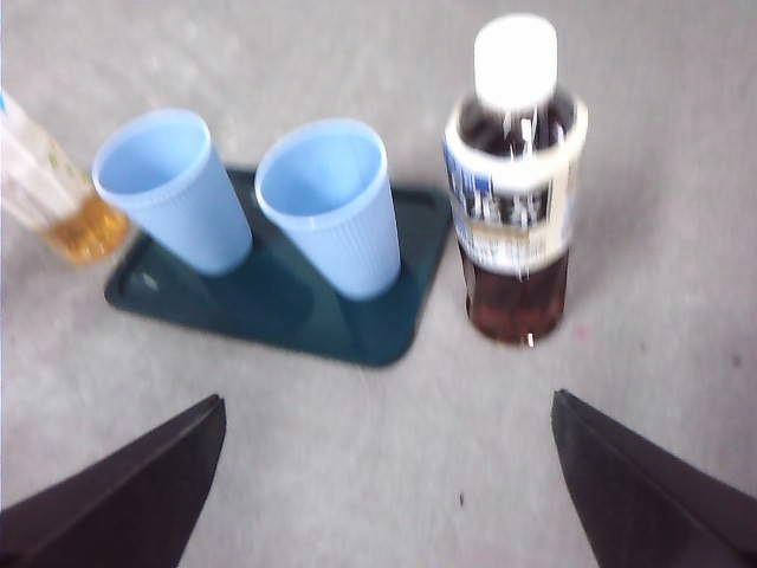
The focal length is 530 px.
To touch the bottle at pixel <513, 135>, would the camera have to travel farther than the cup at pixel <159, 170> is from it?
No.

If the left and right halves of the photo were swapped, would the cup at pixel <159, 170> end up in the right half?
Yes.

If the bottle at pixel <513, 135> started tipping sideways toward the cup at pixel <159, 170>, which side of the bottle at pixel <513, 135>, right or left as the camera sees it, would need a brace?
Left.

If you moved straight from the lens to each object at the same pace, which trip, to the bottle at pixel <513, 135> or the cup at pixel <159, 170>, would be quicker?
The bottle.

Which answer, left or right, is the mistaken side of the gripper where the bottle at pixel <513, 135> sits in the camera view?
Left.

